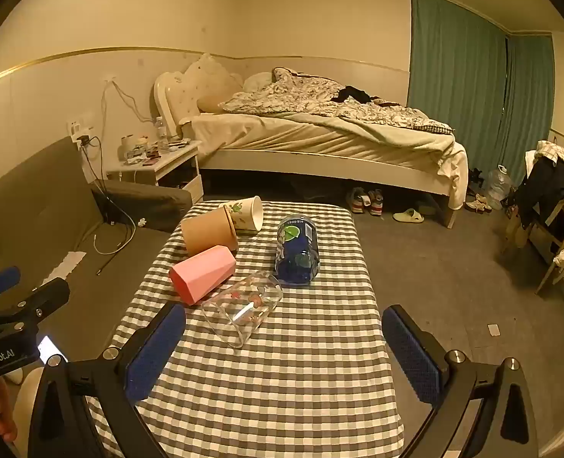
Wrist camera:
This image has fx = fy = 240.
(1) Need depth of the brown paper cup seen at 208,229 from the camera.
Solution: Roughly 37.8 centimetres.
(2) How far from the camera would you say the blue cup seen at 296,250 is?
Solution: Roughly 34.9 centimetres.
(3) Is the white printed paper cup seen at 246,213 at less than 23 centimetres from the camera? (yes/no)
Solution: No.
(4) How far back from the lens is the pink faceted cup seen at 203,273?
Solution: Roughly 31.8 centimetres.
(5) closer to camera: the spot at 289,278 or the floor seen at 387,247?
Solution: The spot at 289,278.
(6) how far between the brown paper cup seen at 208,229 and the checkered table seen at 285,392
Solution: Roughly 27.2 centimetres.
